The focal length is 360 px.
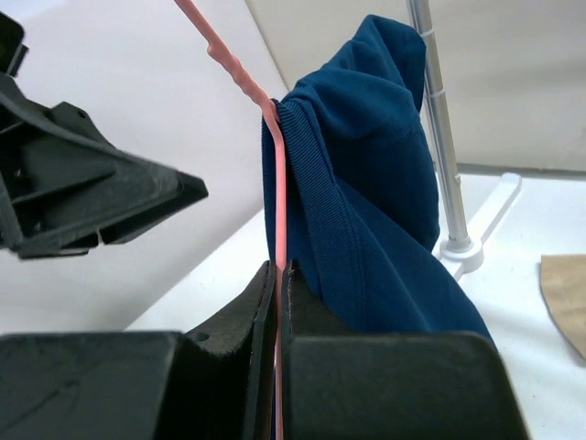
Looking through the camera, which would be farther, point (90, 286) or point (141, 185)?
point (90, 286)

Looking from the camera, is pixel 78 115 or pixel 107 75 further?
pixel 107 75

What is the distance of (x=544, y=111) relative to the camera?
0.567m

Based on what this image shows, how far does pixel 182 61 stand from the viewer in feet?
2.535

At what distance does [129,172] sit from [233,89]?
724mm

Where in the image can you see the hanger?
(280,197)

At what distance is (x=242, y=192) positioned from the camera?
917mm

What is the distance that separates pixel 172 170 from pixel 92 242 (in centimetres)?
8.1

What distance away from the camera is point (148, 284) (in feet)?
2.696

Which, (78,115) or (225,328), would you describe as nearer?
(225,328)

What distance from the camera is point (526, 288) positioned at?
44.4 centimetres

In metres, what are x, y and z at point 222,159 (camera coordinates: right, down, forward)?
(-0.173, -0.150, 0.870)

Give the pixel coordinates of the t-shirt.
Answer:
(366,211)

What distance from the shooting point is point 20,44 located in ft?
0.782

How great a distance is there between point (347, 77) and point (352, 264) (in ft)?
0.298

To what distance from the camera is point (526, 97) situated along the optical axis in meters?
0.572

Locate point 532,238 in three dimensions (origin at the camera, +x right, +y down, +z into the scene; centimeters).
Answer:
(33.2, 2.3, 50.1)

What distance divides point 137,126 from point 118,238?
59.3cm

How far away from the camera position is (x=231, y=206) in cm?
90.7
